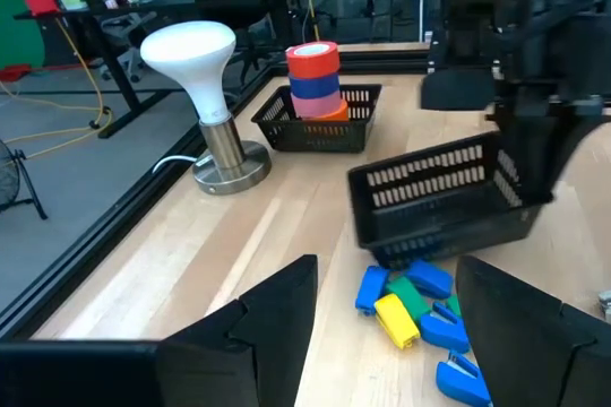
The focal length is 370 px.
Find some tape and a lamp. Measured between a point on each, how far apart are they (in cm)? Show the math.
Tape: at (311, 58), depth ≈ 42.7 cm
Lamp: at (186, 50), depth ≈ 35.9 cm
Offset in the image plane ≈ 11.8 cm
Depth offset = 42.7 − 35.9 = 6.8 cm
Distance = √(offset in the image plane² + depth offset²) = √(11.8² + 6.8²) = 13.6 cm
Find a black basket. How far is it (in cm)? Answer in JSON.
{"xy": [294, 135], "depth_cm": 48.4}
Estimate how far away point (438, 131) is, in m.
0.515
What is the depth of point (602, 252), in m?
0.324
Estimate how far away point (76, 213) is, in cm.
203.2
